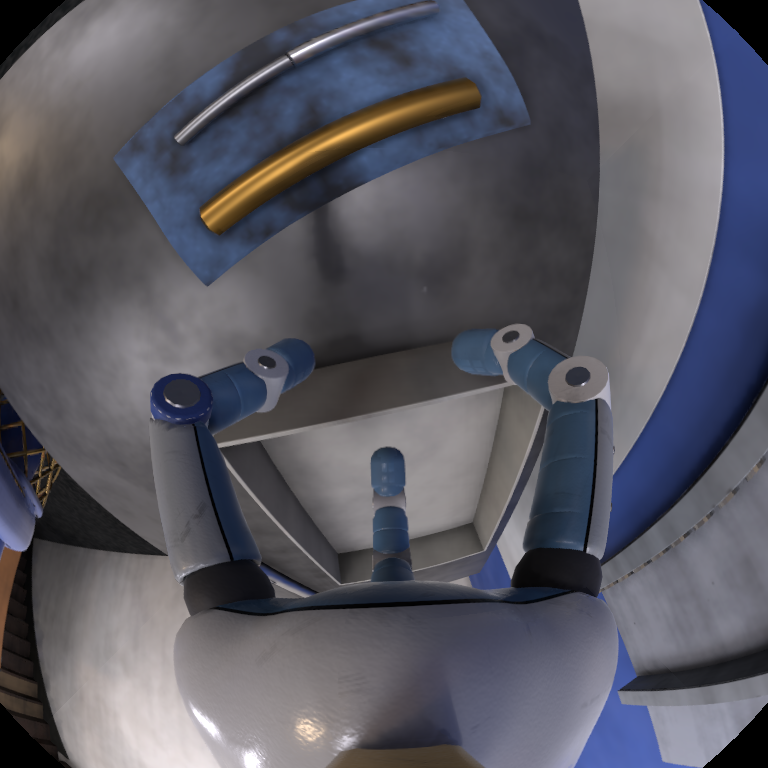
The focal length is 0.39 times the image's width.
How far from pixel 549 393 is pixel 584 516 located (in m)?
0.039

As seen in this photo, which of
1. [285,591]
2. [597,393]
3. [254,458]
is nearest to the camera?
[597,393]

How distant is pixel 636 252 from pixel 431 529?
494 mm

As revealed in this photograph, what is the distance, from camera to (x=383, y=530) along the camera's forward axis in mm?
131

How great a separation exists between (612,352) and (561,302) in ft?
1.127

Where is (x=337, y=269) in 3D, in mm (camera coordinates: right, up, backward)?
(-25, 60, -150)

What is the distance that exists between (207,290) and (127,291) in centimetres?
5.6

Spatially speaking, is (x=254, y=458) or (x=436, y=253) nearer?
(x=436, y=253)

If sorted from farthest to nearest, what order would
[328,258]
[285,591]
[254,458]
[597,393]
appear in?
1. [285,591]
2. [254,458]
3. [328,258]
4. [597,393]

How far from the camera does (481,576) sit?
4.864ft

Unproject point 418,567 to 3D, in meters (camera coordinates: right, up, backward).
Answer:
(0.045, -0.237, -0.337)

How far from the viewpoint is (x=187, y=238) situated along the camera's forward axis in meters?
0.116

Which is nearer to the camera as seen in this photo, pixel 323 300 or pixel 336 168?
pixel 336 168

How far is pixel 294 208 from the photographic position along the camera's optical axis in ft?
0.407

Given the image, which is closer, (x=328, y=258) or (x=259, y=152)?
(x=259, y=152)

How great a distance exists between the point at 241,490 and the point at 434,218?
0.885 ft

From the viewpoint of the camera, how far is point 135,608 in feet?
5.052

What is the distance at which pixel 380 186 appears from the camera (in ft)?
0.415

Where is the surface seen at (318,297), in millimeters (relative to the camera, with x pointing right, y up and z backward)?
(-36, 47, -157)

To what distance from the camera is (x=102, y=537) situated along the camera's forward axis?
1769 mm

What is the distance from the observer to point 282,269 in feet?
0.471

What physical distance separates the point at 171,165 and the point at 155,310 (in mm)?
84

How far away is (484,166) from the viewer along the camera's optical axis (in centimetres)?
12.5
